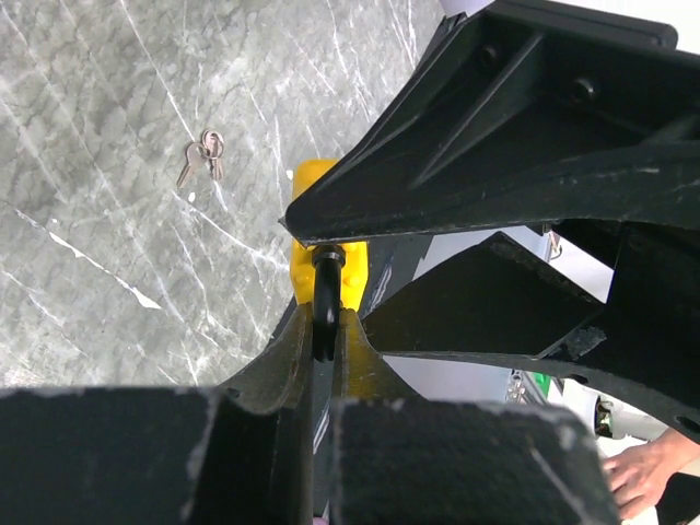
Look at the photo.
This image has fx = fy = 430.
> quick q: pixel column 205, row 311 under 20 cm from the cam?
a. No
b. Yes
a
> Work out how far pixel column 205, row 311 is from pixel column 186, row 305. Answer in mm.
17 mm
